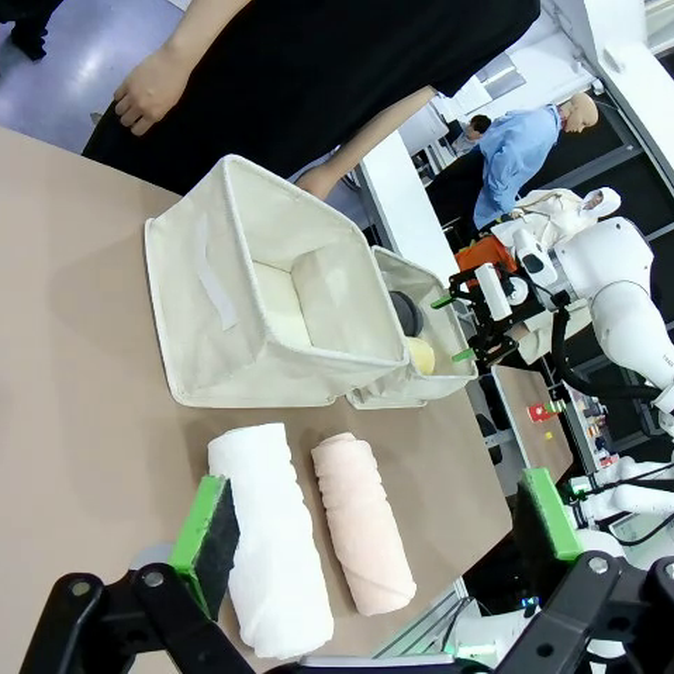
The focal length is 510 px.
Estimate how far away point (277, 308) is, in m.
0.674
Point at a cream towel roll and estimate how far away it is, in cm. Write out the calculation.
Location: (367, 546)
Opposite edges: (331, 533), (393, 514)
Apparent size = √((393 - 331)² + (533 - 514)²) = 65 px
Physical size ≈ 7.4 cm
Depth = focal length × physical size / apparent size = 510 × 7.4 / 65 = 58.1 cm
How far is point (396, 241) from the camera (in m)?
1.292
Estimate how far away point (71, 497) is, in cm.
32.8
